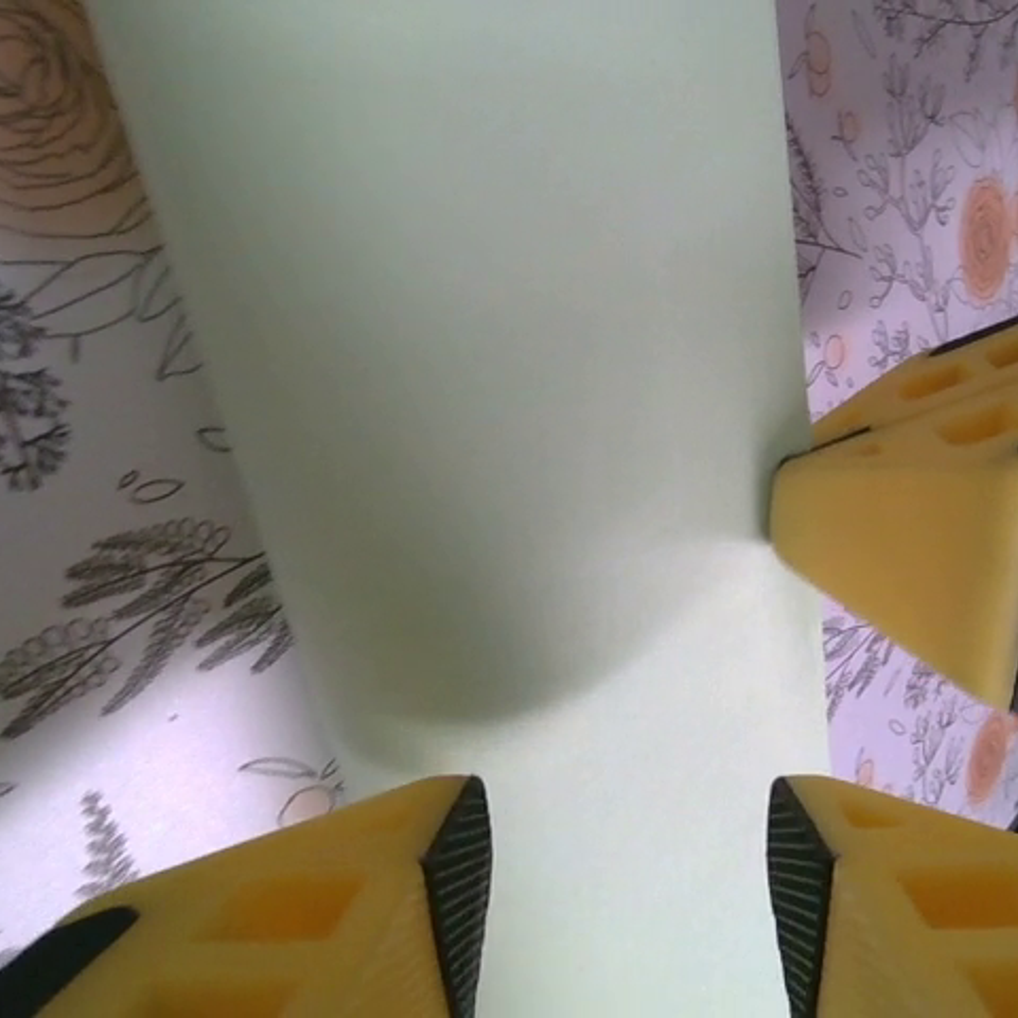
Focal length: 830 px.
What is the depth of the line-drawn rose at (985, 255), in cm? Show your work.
Real span ≈ 3.9 cm
Opposite edges: (985, 179), (985, 302)
Span in pixels = 302 - 179 = 123 px
Depth = focal length * real span / span in pixels = 830 * 3.9 / 123 = 26.3 cm
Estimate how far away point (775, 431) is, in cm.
12.2
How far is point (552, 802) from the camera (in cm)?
11.9
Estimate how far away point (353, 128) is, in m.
0.091
